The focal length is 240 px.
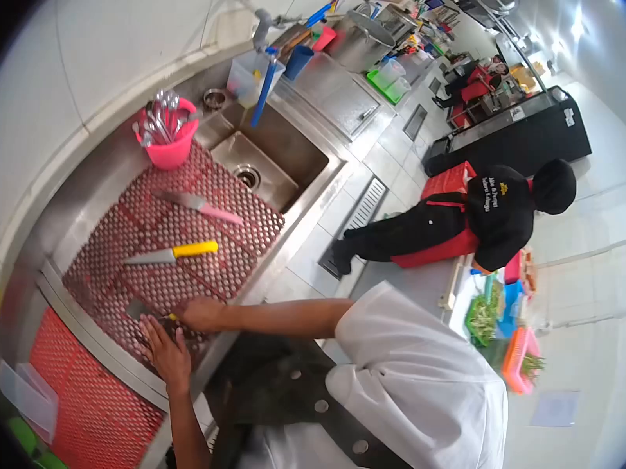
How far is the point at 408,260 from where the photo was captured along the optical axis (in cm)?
121.1

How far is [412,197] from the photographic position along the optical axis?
7.357 ft

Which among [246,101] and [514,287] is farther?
[514,287]

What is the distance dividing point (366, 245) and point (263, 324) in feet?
3.633

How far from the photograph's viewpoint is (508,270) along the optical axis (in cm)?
116.2

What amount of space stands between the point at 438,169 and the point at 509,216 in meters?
1.898

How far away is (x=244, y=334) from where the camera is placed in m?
0.566

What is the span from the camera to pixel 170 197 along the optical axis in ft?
1.828

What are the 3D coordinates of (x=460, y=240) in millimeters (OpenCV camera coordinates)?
(630, 24, 893)

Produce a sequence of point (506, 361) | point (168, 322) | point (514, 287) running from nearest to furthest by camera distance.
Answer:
point (168, 322) → point (506, 361) → point (514, 287)

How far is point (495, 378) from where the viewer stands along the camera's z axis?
0.133 meters

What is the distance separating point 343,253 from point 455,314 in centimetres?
95.2

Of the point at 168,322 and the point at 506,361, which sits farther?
the point at 506,361

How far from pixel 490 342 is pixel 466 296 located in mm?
274

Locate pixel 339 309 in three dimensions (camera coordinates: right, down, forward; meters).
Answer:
(0.044, 0.127, 0.394)

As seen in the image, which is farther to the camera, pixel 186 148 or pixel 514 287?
pixel 514 287

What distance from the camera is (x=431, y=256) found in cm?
105.8

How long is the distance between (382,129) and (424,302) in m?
0.858

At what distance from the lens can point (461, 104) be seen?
3.009 meters

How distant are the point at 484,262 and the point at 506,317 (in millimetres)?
555

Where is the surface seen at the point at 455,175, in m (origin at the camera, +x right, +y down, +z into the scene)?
(1.365, -0.579, 1.984)

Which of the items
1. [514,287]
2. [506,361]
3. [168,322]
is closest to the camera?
[168,322]

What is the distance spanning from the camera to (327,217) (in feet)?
5.497
